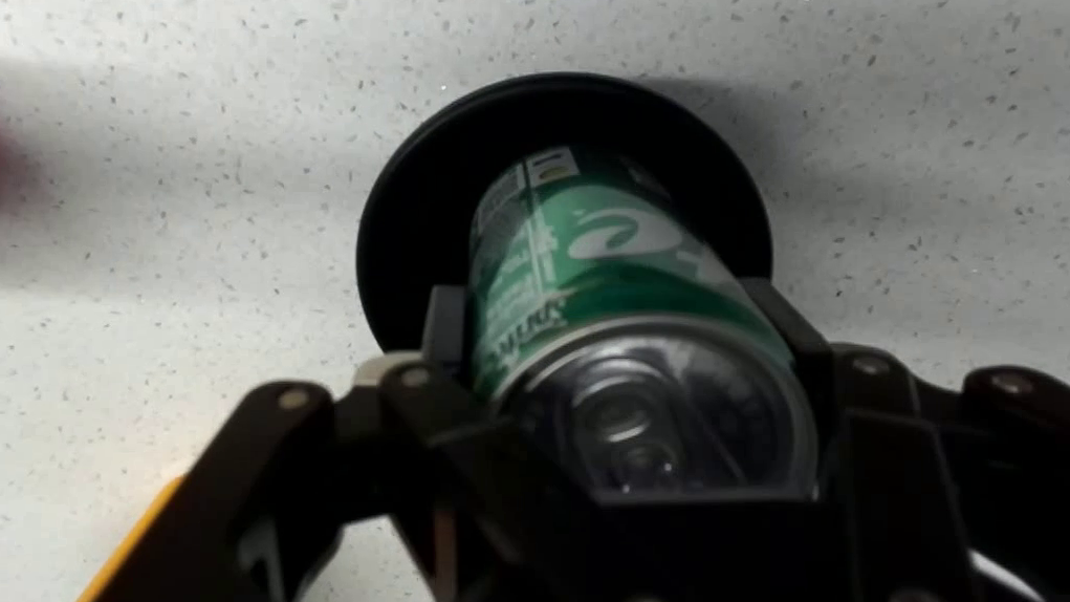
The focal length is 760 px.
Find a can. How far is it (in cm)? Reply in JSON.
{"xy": [631, 353], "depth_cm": 12.7}
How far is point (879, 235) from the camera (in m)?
0.277
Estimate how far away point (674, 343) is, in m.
0.126
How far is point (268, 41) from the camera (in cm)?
26.5
